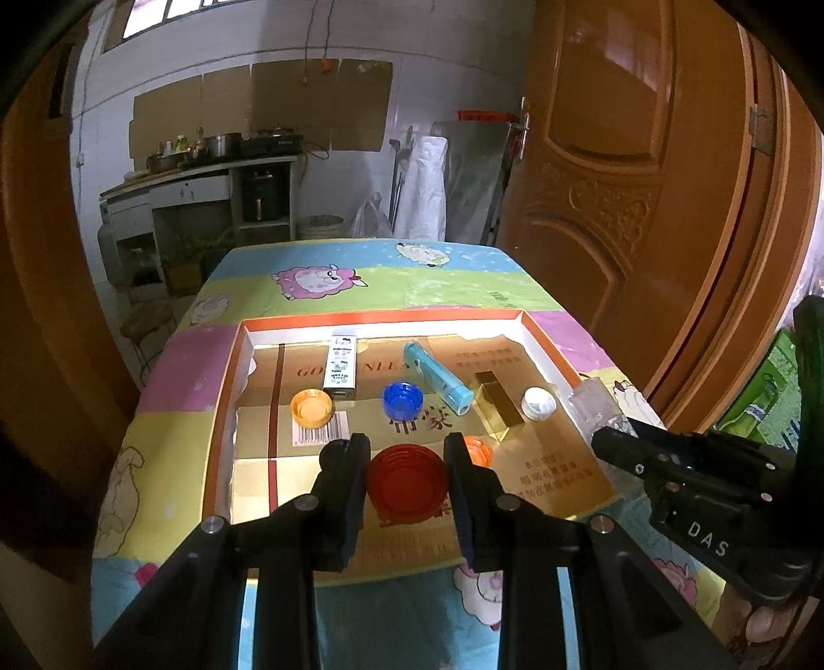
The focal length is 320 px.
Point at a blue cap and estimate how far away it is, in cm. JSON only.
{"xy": [401, 399], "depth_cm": 23.5}
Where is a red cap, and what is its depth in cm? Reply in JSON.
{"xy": [407, 480], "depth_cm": 10.8}
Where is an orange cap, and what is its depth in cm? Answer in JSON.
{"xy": [310, 405], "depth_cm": 22.1}
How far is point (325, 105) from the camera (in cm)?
142.5
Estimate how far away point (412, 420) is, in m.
0.237
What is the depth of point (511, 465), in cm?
21.8
